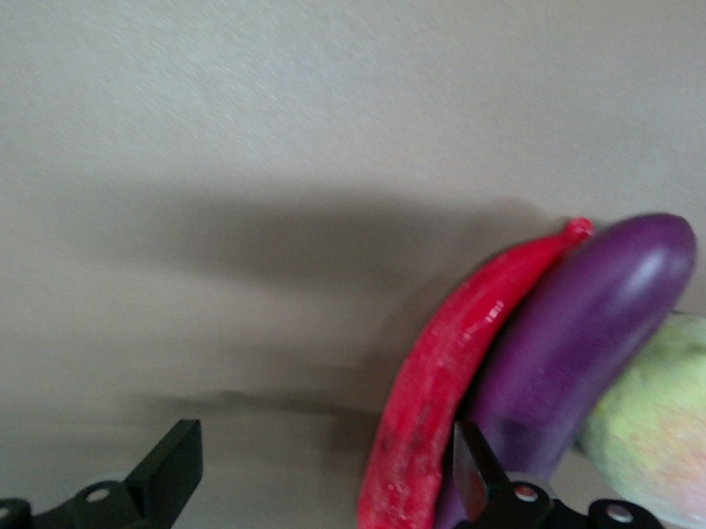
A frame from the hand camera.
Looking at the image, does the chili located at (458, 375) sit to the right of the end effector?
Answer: Yes
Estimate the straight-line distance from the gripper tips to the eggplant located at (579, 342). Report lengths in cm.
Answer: 9.5 cm
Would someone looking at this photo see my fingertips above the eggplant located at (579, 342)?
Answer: No
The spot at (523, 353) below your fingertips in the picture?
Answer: No
